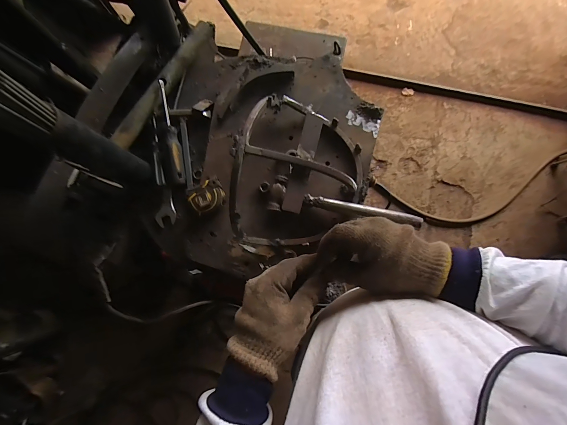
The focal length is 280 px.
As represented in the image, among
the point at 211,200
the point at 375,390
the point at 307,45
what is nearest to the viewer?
the point at 375,390

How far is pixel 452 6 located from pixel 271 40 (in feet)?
3.904

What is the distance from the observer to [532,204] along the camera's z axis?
118.4 centimetres

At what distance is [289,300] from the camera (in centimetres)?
32.7

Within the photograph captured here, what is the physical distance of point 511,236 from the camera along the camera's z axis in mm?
1176

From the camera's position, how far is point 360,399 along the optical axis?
218mm

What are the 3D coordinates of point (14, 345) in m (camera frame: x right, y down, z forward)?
(-0.982, 0.487, 1.012)

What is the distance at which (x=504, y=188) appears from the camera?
1263 mm

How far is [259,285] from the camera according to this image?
0.318 metres

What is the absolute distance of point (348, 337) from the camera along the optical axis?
0.922 ft

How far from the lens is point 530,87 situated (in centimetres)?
130.1

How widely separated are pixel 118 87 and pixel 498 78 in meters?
1.509

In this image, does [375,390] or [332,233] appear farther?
[332,233]

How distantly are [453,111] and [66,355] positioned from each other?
6.419ft

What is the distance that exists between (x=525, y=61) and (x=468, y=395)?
1.679 metres

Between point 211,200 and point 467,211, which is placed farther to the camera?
point 467,211

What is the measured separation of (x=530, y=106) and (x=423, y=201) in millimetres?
630

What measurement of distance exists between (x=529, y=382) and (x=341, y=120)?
41.2 cm

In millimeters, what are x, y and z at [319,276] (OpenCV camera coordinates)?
(45, 79, 346)

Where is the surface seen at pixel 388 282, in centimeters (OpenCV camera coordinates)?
(11.7, 7.8, 31.0)

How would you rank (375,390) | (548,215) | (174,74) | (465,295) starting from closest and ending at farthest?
(375,390)
(465,295)
(174,74)
(548,215)

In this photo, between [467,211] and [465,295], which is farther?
[467,211]

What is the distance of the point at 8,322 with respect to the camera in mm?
1098
